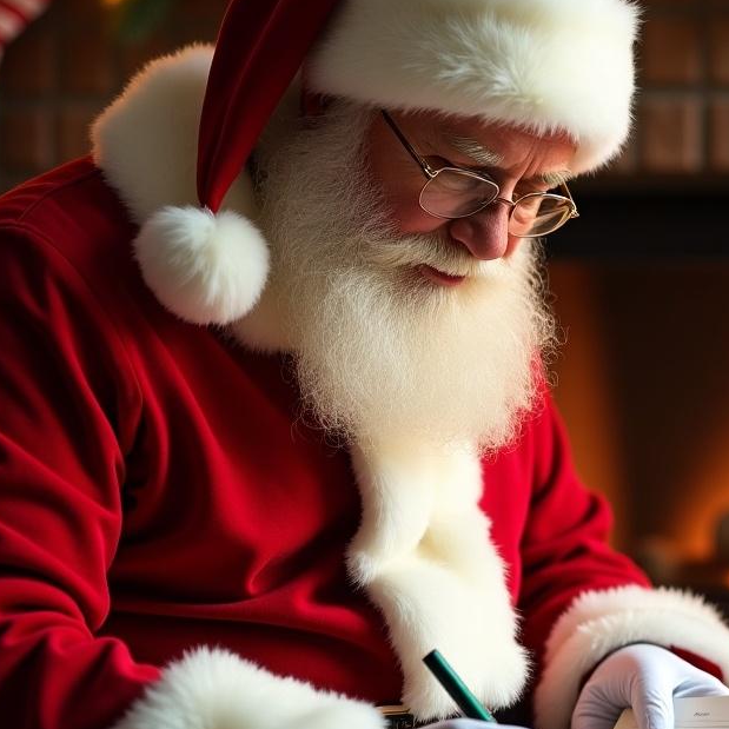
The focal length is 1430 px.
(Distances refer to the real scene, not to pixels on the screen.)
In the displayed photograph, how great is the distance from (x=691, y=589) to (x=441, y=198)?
1.86m

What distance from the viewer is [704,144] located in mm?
2823

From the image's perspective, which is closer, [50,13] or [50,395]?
[50,395]

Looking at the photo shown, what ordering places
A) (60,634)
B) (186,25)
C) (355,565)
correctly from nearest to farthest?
1. (60,634)
2. (355,565)
3. (186,25)

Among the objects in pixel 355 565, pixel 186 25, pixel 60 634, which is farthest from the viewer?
pixel 186 25

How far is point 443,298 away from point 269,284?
18cm

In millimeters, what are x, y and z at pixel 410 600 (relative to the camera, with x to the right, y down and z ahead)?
(41, 213, 1283)

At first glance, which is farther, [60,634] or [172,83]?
[172,83]

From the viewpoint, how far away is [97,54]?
10.1 feet

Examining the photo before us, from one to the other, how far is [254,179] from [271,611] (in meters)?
0.42

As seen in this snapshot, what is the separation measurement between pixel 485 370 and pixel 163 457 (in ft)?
1.24

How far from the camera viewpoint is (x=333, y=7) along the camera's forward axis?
134 cm

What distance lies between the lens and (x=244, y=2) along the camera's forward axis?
1300 mm

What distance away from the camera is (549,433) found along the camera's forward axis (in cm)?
164

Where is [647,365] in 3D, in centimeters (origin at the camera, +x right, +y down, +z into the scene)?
(64, 0, 321)

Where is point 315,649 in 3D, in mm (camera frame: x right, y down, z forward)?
(-45, 257, 1284)

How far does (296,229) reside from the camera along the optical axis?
52.9 inches

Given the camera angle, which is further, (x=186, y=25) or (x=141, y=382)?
(x=186, y=25)

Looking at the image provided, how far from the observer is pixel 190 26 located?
3.03m

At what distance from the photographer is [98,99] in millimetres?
3103

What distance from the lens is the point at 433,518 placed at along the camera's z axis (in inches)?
54.3

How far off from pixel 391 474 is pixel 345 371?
0.34ft

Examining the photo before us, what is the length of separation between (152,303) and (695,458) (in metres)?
2.16
